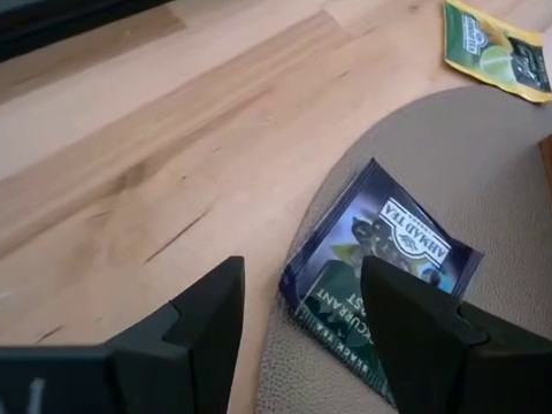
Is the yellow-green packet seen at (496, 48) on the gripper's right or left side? Right
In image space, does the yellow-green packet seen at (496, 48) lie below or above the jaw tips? Above
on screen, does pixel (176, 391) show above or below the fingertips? Below
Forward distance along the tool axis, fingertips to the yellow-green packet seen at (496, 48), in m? Approximately 0.156 m
